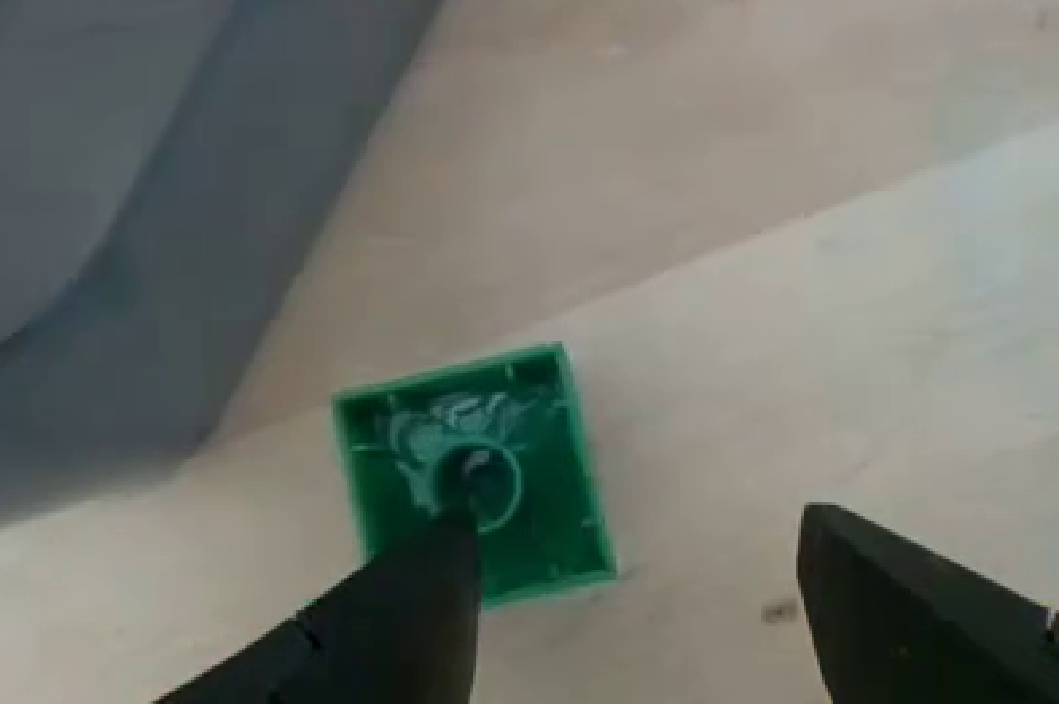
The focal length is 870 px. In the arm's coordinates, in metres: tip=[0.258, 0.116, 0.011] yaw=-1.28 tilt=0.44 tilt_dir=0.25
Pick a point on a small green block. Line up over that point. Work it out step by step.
Small green block: at (474, 474)
Where the gripper would land: (619, 524)
Offset right in the image ≈ -0.021 m
Offset up in the image ≈ 0.007 m
Image right, in the arm's axes = (cos(yaw), sin(yaw)) = (cos(-1.28), sin(-1.28)) = (0.287, -0.958)
Image up, in the arm's axes = (-sin(yaw), cos(yaw)) = (0.958, 0.287)
Move = offset right × image right + offset up × image up = -0.021 × (0.287, -0.958) + 0.007 × (0.958, 0.287) = (0.001, 0.022) m
New position = tip + move = (0.258, 0.116) + (0.001, 0.022) = (0.259, 0.138) m
Distance to move = √(0.001² + 0.022²) = 0.022 m
Lined up before the move (within 0.02 m)? 0.022 ≥ 0.02, so no
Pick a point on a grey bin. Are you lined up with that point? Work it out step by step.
Grey bin: at (6, 133)
Where the gripper would land: (619, 524)
Offset right in the image ≈ -0.096 m
Offset up in the image ≈ 0.060 m
Image right, in the arm's axes = (cos(yaw), sin(yaw)) = (cos(-1.28), sin(-1.28)) = (0.287, -0.958)
Image up, in the arm's axes = (-sin(yaw), cos(yaw)) = (0.958, 0.287)
Move = offset right × image right + offset up × image up = -0.096 × (0.287, -0.958) + 0.060 × (0.958, 0.287) = (0.030, 0.109) m
New position = tip + move = (0.258, 0.116) + (0.030, 0.109) = (0.288, 0.225) m
Distance to move = √(0.030² + 0.109²) = 0.113 m
Lined up (within 0.02 m)? 0.113 ≥ 0.02, so no
